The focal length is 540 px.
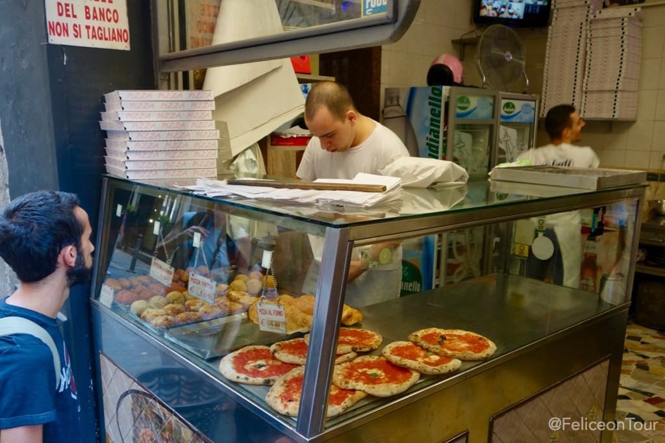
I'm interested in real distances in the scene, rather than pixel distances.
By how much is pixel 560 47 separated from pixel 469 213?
15.1ft

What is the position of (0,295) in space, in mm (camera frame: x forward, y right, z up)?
(3160, -1927, -428)

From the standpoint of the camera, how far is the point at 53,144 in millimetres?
2166

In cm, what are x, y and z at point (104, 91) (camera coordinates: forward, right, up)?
(225, -94, 54)

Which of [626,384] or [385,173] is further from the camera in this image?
[626,384]

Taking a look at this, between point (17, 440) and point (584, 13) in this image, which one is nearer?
point (17, 440)

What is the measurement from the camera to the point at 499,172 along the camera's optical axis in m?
2.23

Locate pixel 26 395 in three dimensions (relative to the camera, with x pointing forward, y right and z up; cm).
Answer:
(134, -75, -43)

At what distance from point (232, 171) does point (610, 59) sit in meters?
4.04

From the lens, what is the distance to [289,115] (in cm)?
300

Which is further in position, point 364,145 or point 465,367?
point 364,145

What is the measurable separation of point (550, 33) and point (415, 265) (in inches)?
134

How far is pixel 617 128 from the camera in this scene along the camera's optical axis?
17.6ft

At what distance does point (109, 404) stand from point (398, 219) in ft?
5.25

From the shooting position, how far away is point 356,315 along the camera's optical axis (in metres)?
1.92

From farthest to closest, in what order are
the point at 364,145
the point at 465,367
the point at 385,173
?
the point at 364,145
the point at 385,173
the point at 465,367

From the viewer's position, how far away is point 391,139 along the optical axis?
9.06 feet

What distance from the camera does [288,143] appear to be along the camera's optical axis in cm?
335

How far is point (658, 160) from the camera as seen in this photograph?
5.13m

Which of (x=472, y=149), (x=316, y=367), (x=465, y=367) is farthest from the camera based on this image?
(x=472, y=149)

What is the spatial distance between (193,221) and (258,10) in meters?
0.78

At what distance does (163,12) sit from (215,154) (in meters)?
0.68

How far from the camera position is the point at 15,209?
1521 millimetres
